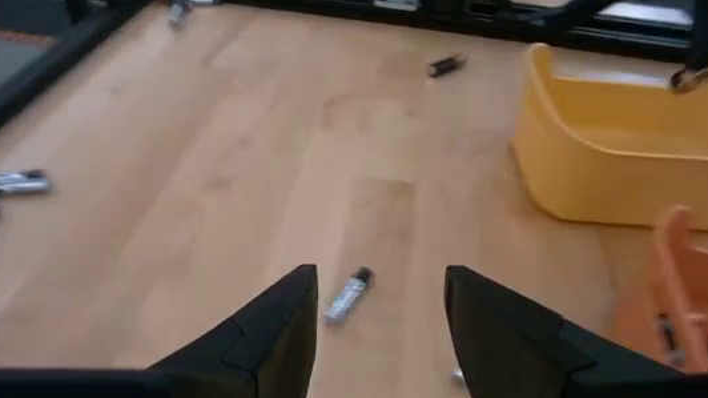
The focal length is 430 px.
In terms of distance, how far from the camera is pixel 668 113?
15.36 inches

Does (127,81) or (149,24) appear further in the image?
(149,24)

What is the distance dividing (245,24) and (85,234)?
1.100 feet

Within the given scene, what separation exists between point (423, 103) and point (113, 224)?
294 mm

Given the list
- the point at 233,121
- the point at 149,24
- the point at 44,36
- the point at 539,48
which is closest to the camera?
the point at 539,48

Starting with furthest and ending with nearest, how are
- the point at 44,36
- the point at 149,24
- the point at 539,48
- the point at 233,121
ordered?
1. the point at 44,36
2. the point at 149,24
3. the point at 233,121
4. the point at 539,48

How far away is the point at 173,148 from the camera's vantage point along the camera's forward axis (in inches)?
14.12

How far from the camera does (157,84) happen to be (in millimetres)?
424

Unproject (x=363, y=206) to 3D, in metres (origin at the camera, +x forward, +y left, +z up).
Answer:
(0.327, -0.007, -0.006)

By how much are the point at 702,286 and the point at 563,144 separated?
0.386 feet

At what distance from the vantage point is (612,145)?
1.307 ft

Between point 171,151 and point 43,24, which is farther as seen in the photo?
point 43,24

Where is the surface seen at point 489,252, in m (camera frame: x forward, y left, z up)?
(0.305, -0.095, -0.038)

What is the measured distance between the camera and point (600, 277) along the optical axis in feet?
0.971

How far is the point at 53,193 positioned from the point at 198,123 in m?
0.127

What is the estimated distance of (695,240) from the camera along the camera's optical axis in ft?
1.065

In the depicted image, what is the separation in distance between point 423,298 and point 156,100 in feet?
1.007

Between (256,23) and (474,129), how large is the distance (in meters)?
0.302

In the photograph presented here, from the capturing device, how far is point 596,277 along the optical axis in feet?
0.970

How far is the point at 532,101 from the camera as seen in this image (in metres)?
0.328

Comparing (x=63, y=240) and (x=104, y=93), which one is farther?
(x=104, y=93)

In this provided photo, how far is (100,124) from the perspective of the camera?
374 millimetres

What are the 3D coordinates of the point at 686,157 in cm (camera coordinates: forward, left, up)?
(27.1, -20.8, 2.6)
